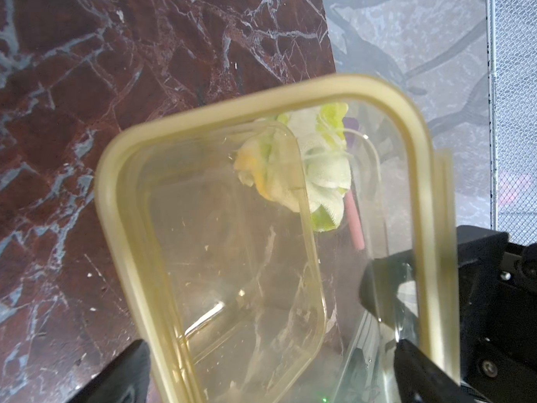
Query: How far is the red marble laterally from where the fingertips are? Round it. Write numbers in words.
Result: left by twelve centimetres
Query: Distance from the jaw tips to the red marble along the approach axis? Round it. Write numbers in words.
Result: nine centimetres
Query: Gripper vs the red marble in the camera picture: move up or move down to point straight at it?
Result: up
